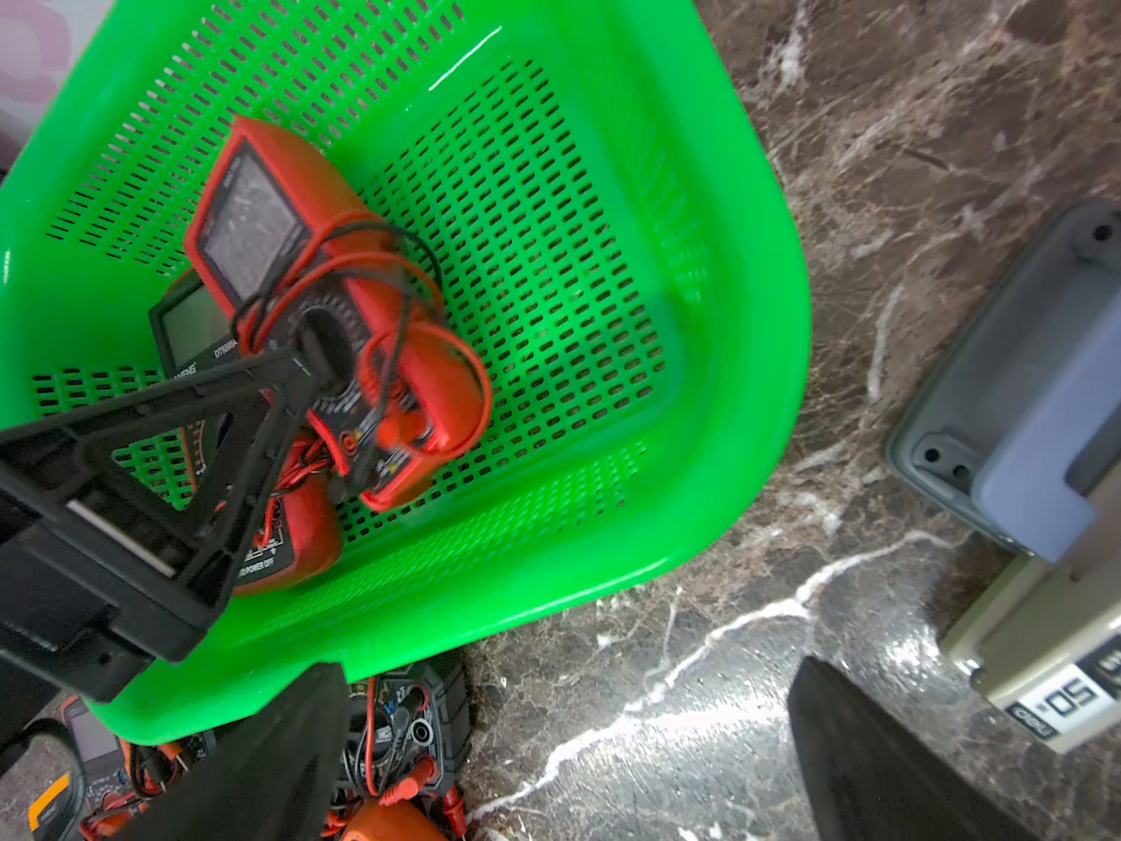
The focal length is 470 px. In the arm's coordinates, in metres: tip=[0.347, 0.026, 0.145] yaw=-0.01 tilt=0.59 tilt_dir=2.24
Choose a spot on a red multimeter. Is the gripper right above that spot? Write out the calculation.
Red multimeter: pixel (335, 291)
Spot straight below the gripper: (680, 535)
Gap right in the picture ≈ -0.146 m
Gap up in the picture ≈ 0.104 m
Picture right, in the arm's axes = (cos(yaw), sin(yaw)) = (cos(-0.01), sin(-0.01)) = (1.000, -0.010)
Picture up, in the arm's axes = (-sin(yaw), cos(yaw)) = (0.010, 1.000)
Move = gap right * picture right + gap up * picture up = -0.146 * (1.000, -0.010) + 0.104 * (0.010, 1.000) = (-0.145, 0.105) m
Target = tip + move = (0.347, 0.026) + (-0.145, 0.105) = (0.202, 0.131) m
Distance to move = sqrt((-0.145)^2 + 0.105^2) = 0.179 m
Lined up (within 0.02 m)? 0.179 >= 0.02, so no
